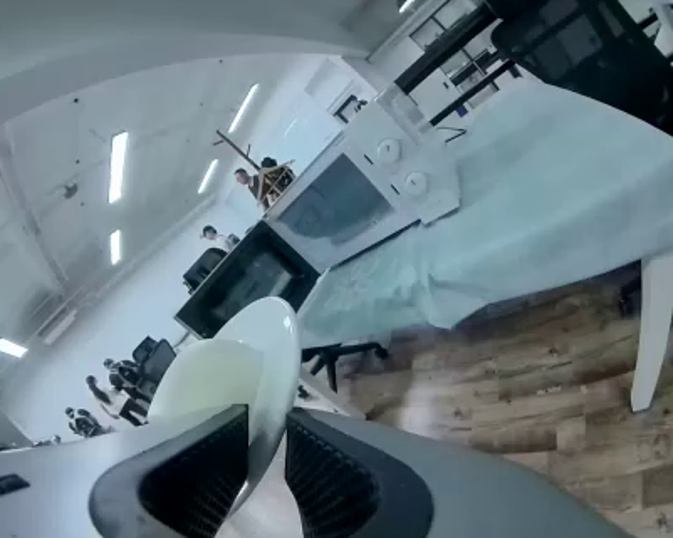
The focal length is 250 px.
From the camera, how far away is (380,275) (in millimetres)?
515

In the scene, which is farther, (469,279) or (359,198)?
(359,198)

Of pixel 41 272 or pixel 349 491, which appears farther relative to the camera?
pixel 41 272

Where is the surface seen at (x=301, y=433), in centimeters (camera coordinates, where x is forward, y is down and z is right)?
(8.7, 6.4, -1.1)

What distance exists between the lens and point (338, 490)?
0.068m

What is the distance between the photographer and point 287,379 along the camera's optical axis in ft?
0.343

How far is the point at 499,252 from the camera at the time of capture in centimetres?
33.3

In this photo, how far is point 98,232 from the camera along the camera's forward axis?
10.392 feet

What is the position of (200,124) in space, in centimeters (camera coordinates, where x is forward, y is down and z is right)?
(382.8, -269.3, -233.9)

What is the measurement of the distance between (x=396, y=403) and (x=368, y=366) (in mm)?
338

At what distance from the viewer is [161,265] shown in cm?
445.3

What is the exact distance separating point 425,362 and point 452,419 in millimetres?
324

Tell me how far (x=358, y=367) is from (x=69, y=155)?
3.891m

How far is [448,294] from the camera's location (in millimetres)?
415

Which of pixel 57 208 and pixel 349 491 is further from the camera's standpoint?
pixel 57 208

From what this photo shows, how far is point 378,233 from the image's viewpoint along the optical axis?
59.5 cm

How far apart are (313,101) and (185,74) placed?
2545 millimetres

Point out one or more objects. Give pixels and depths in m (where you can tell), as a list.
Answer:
- white microwave (353, 195): 0.550 m
- pale teal cloth (529, 213)
